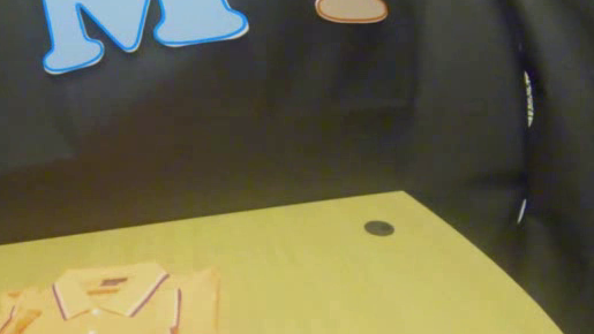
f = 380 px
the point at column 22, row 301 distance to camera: 0.370 metres
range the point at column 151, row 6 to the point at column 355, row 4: 0.347 metres
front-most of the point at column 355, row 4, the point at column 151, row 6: the point at column 151, row 6
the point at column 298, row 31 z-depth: 0.602 metres
